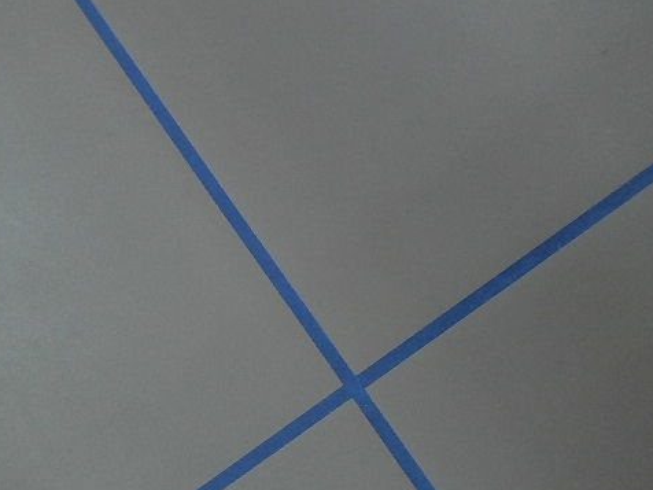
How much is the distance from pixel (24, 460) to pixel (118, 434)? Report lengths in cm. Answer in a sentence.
distance from pixel (24, 460) to pixel (118, 434) is roughly 7.4 centimetres
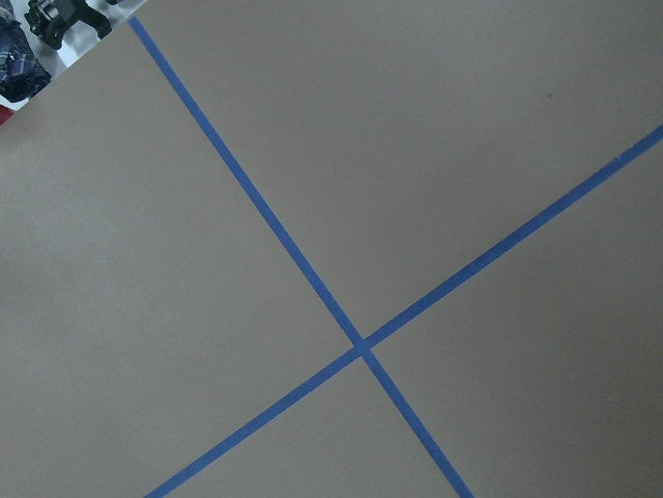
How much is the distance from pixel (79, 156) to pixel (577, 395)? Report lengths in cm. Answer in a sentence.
distance from pixel (79, 156) to pixel (577, 395) is roughly 50.7 centimetres
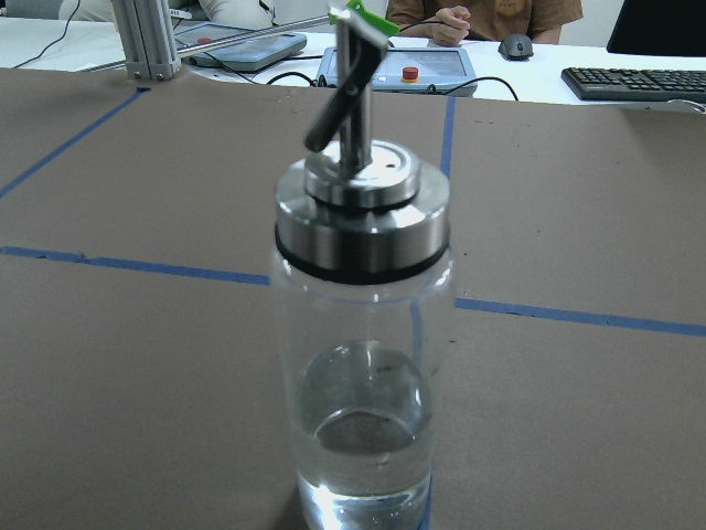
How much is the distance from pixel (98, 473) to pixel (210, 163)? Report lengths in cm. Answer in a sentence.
distance from pixel (98, 473) to pixel (210, 163) is roughly 33.2 centimetres
